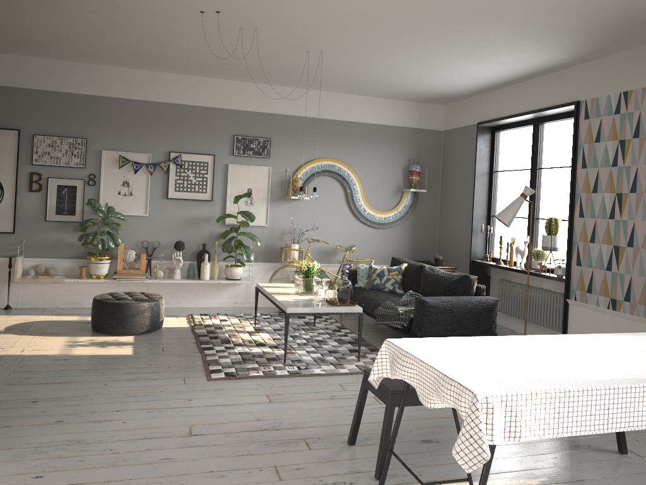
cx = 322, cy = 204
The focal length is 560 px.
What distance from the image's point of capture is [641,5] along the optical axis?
13.3 ft

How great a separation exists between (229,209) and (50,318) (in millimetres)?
2460

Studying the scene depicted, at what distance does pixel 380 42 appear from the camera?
17.5ft

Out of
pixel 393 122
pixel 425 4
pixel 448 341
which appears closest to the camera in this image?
pixel 448 341

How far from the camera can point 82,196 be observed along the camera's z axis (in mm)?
6853

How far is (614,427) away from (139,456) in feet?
7.77

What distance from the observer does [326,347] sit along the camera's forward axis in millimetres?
5540

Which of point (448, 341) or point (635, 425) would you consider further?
point (448, 341)

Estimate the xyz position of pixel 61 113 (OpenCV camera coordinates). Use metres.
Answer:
(-3.18, -1.10, 6.79)

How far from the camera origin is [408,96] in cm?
780

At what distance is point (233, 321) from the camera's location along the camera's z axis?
6446 millimetres

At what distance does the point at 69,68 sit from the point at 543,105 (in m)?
5.61

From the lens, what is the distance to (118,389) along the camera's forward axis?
161 inches

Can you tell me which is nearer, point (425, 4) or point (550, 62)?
point (425, 4)

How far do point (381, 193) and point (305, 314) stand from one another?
3.49 meters

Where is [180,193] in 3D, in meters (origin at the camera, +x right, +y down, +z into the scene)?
(-1.84, -0.14, 7.20)

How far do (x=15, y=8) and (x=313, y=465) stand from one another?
4497mm

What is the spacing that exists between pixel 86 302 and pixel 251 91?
3.40 metres

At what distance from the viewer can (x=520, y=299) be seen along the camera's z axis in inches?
264

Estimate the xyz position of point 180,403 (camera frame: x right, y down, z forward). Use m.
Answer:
(-0.99, 1.38, 3.87)

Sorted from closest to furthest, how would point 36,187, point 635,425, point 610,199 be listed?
point 635,425 < point 610,199 < point 36,187

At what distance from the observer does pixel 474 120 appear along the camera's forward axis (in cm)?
755

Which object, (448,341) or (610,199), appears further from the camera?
(610,199)
